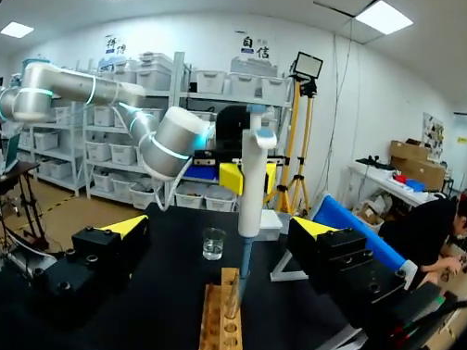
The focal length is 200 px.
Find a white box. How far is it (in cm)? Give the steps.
Pixel: (209, 81)
Edge pixels: (196, 81), (223, 81)
Size in the image = 223 − 196 = 27 px
True size ≈ 26.4 cm
Distance from the camera = focal length × true size ÷ size in the image = 200 × 26.4 ÷ 27 = 195.6 cm
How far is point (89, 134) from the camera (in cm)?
236.6
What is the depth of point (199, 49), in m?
2.277
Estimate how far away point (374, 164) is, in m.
1.791
